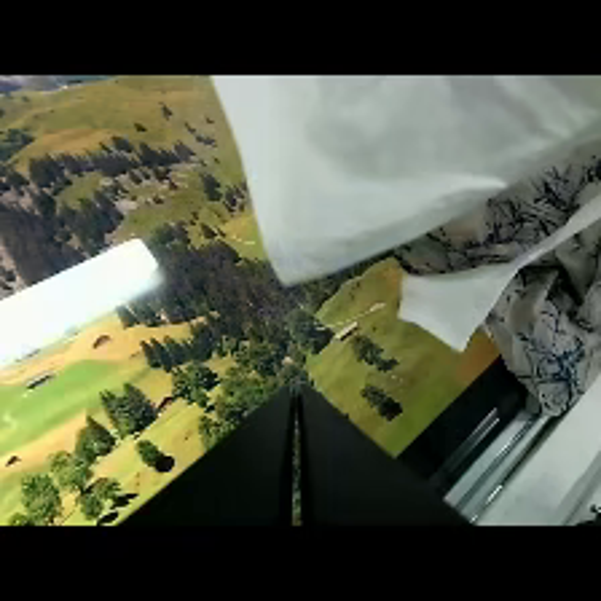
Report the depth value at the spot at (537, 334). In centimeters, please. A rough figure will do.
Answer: Roughly 75cm
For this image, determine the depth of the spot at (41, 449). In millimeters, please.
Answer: Roughly 551mm
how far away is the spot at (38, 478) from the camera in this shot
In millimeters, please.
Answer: Roughly 540mm
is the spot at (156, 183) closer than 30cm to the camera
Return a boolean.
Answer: False
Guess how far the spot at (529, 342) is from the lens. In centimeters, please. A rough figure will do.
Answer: Roughly 75cm
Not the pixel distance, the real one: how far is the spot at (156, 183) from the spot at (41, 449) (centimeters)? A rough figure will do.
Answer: Roughly 33cm
